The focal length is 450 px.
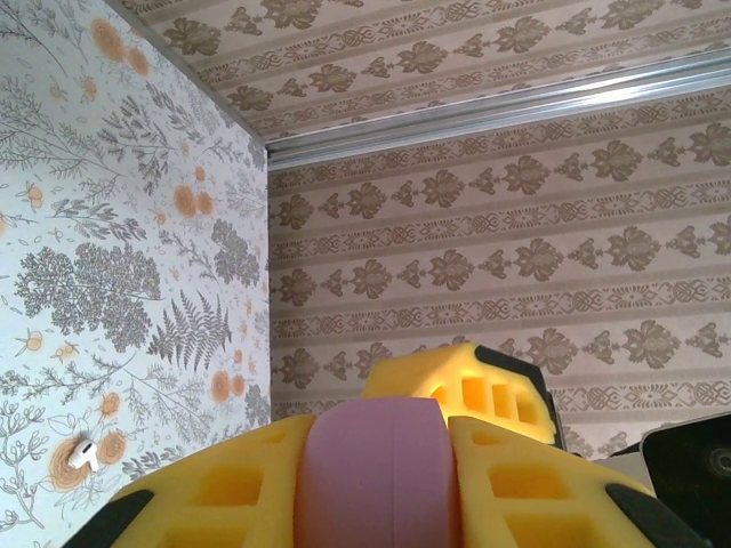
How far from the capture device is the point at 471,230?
2.392 ft

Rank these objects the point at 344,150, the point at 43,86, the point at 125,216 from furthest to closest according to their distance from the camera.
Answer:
the point at 344,150 > the point at 125,216 > the point at 43,86

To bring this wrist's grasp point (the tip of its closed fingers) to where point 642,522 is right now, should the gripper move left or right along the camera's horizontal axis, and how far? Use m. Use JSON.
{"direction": "right", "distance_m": 0.033}

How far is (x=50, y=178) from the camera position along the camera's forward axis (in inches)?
14.69

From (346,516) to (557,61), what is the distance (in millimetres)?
740

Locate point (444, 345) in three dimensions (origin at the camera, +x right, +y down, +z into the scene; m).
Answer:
(0.120, 0.112, 0.706)

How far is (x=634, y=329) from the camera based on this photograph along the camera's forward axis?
640 mm

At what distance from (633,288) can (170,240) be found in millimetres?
636

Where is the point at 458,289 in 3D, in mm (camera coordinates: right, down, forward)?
(143, 24, 716)

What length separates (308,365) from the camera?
2.485ft

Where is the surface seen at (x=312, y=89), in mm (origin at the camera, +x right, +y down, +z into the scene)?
(-88, -287, 686)

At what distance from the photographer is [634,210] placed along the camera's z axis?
0.669 metres

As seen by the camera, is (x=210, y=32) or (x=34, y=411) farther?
(x=210, y=32)

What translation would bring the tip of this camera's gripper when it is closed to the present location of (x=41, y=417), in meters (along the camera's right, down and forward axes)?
(-0.257, 0.077, 0.249)

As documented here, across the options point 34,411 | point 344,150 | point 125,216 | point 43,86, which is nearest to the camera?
point 34,411

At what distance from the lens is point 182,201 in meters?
0.539

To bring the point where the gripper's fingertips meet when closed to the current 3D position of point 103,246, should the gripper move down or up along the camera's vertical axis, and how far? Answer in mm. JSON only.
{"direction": "up", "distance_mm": 61}

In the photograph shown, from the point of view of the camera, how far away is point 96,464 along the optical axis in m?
0.379

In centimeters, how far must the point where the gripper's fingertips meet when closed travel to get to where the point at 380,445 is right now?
2.2

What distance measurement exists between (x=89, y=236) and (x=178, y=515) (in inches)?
16.57

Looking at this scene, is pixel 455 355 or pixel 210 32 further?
pixel 210 32

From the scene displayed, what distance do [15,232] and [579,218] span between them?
69.6 centimetres

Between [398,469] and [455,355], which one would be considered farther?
[455,355]

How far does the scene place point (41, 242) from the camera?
1.177 ft

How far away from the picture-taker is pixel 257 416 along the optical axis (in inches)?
25.60

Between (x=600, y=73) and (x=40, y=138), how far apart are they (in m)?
0.736

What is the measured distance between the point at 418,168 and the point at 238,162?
0.302 metres
